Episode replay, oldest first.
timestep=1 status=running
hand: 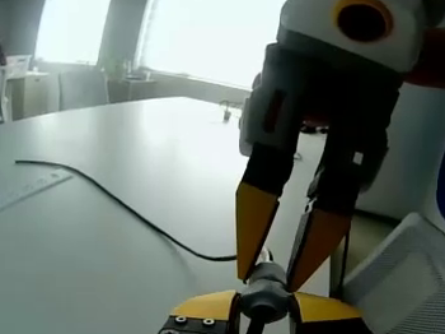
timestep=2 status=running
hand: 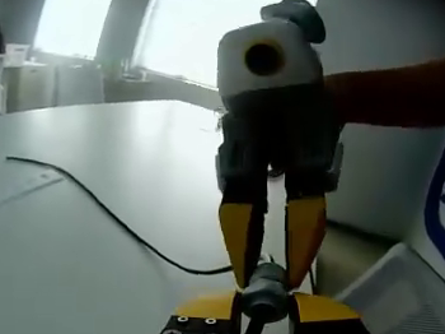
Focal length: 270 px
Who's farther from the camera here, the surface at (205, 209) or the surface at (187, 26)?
surface at (187, 26)
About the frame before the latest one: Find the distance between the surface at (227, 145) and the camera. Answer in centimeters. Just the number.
100.5
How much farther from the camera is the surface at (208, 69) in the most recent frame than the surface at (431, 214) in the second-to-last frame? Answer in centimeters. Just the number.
97.3
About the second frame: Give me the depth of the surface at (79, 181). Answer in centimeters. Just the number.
54.6
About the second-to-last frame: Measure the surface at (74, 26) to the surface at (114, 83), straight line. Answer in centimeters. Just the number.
198.7
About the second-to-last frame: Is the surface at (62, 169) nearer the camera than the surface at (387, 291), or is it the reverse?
surface at (387, 291)
